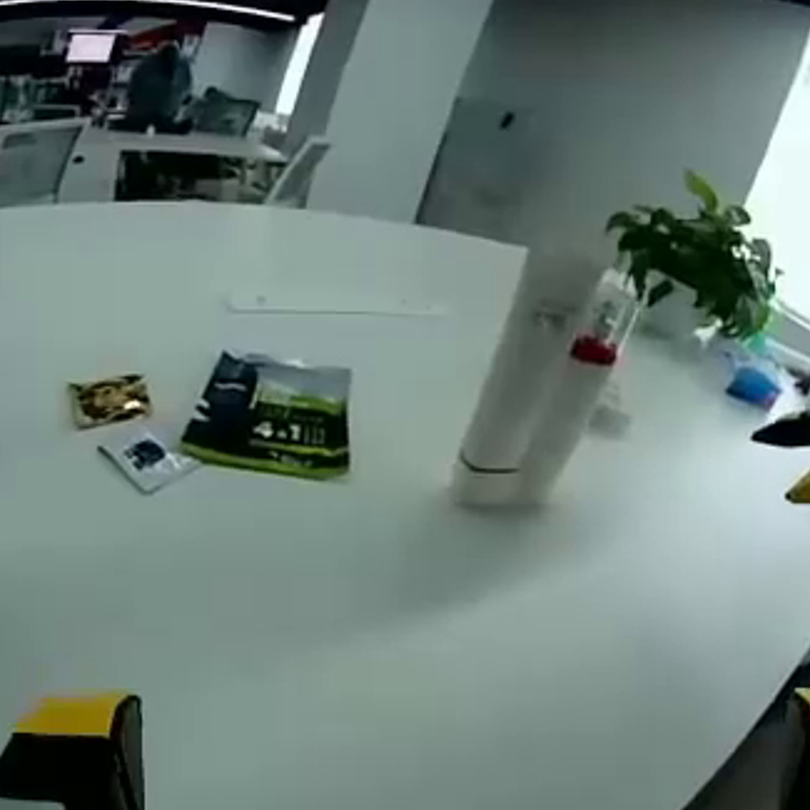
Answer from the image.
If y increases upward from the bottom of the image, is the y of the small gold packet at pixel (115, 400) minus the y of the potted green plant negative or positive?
negative
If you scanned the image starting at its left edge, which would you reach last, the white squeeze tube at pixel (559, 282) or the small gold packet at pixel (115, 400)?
the white squeeze tube
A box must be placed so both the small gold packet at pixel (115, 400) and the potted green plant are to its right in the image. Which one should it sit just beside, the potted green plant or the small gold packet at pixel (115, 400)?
the small gold packet
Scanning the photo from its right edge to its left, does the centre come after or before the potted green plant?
after
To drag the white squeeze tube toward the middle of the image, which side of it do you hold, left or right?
left
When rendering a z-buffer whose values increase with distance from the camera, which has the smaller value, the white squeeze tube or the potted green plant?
the white squeeze tube
